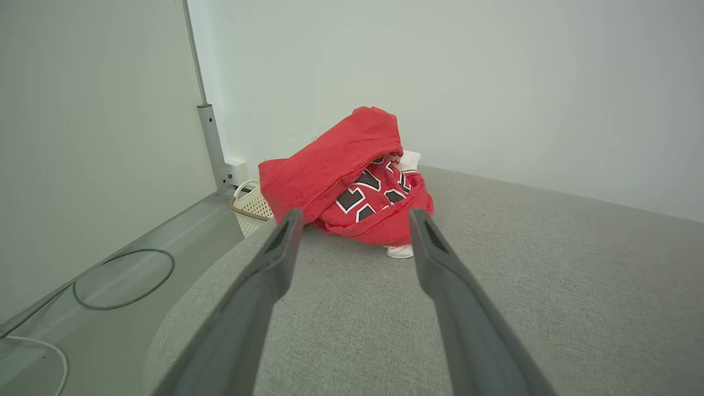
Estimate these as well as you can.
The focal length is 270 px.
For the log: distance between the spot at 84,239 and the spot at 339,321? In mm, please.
Around 745 millimeters, point to point.
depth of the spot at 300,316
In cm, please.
Its depth is about 24 centimeters.
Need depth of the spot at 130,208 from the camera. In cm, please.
Roughly 70 centimeters from the viewpoint.
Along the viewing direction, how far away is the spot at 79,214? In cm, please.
I'd estimate 60 centimeters.
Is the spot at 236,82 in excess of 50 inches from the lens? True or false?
false
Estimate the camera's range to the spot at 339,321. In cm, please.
Roughly 23 centimeters.
